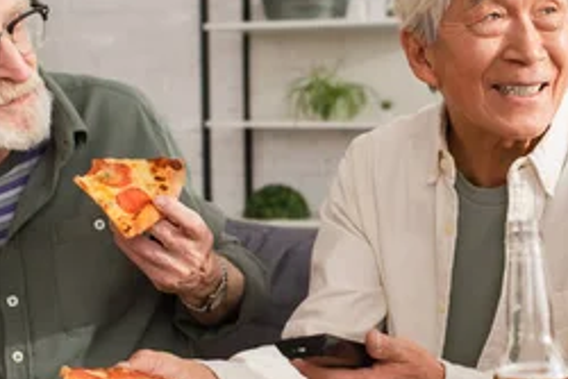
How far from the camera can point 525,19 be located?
215 centimetres

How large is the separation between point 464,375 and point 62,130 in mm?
858

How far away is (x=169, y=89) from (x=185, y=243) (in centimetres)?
424

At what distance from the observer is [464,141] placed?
2.24m

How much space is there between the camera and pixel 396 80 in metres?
5.86

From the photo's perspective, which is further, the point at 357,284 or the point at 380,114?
the point at 380,114

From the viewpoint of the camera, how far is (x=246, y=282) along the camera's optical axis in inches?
91.9

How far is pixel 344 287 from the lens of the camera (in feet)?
7.26

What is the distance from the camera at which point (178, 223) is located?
2105mm

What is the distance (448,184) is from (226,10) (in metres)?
4.13

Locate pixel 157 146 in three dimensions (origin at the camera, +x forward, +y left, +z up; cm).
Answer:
(243, 21, 7)

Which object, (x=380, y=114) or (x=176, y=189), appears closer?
(x=176, y=189)

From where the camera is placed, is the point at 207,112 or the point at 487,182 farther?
the point at 207,112

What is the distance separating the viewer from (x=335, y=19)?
570 cm

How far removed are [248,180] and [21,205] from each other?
152 inches

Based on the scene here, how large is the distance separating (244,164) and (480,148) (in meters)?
3.97

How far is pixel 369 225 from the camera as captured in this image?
7.37 feet

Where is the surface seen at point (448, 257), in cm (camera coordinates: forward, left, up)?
(216, -25, -10)

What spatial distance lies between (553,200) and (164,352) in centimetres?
63

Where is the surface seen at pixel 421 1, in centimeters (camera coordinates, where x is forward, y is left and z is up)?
(223, -22, 30)

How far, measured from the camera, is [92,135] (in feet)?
7.85
